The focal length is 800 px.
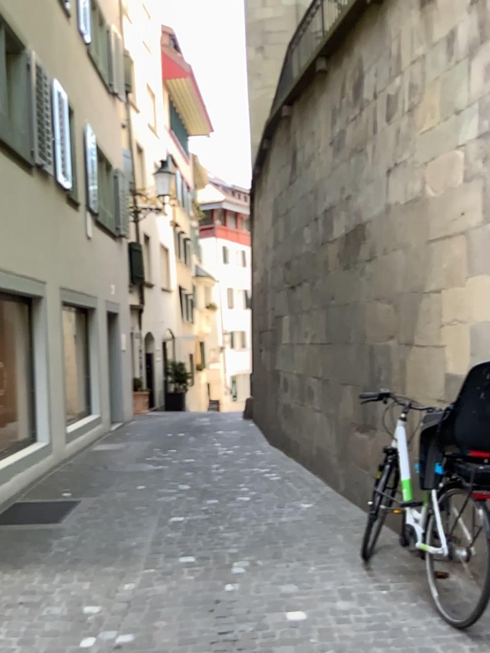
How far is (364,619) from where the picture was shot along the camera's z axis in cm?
407

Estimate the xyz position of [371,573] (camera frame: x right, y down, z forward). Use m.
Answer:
(0.76, 1.48, 4.77)

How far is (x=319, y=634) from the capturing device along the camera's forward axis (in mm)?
3912

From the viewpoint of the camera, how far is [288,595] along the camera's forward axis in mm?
4481

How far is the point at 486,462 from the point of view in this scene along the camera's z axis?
4.01 meters

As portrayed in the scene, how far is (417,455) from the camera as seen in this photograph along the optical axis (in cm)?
457

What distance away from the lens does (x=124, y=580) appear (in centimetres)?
490

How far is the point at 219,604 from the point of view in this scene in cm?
443

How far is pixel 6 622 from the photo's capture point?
165 inches

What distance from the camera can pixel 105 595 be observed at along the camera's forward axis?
4.62 metres
